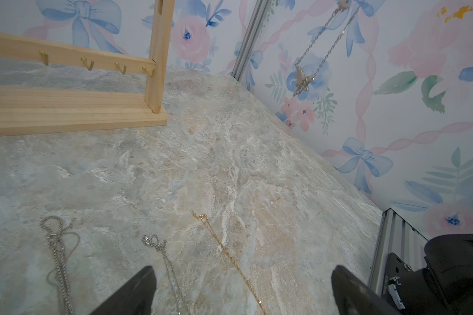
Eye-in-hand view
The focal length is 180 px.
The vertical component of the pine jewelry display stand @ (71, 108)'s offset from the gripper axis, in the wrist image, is 3.7 centimetres up.
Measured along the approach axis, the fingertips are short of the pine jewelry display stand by 23.1 centimetres.
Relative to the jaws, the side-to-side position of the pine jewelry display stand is 26.8 centimetres to the left.
